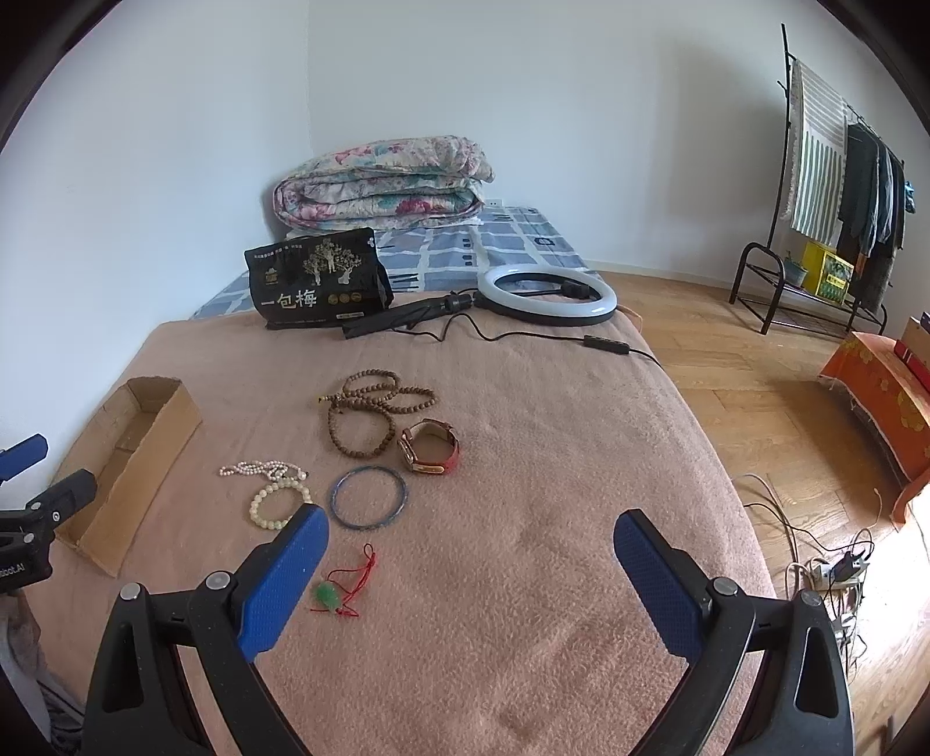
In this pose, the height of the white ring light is 1.3 inches.
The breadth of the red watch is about 2.3 inches.
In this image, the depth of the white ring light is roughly 21.3 inches.
